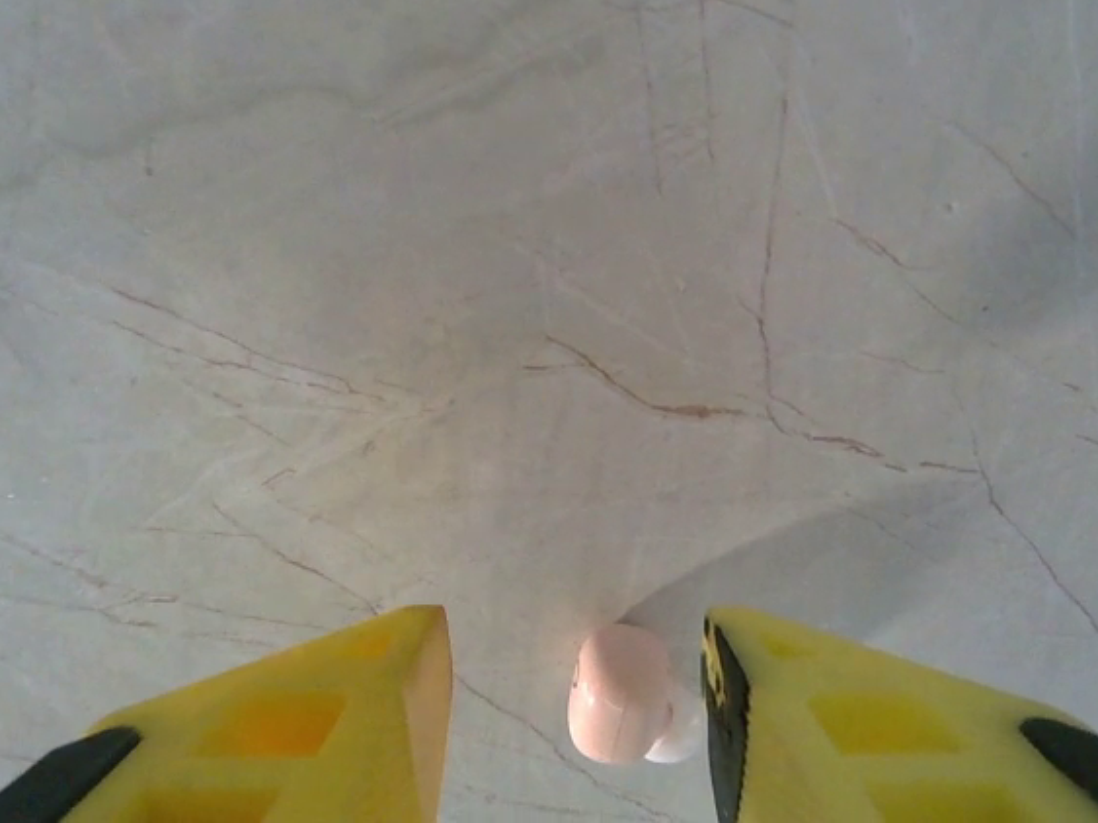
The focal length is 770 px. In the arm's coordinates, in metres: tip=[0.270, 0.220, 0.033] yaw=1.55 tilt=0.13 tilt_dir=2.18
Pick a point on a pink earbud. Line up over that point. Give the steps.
Pink earbud: at (632, 714)
Going straight down, the gripper lands at: (559, 542)
Offset right in the picture: about 0.009 m
Offset up in the picture: about -0.024 m
Picture right, in the arm's axes = (cos(yaw), sin(yaw)) = (cos(1.55), sin(1.55)) = (0.021, 1.000)
Picture up, in the arm's axes = (-sin(yaw), cos(yaw)) = (-1.000, 0.021)
Move = offset right * picture right + offset up * picture up = 0.009 * (0.021, 1.000) + (-0.024) * (-1.000, 0.021) = (0.024, 0.008) m
New position = tip + move = (0.270, 0.220) + (0.024, 0.008) = (0.294, 0.228) m
Length of the move = sqrt(0.024^2 + 0.008^2) = 0.025 m
Lined up to begin with (within 0.02 m)? 0.025 >= 0.02, so no
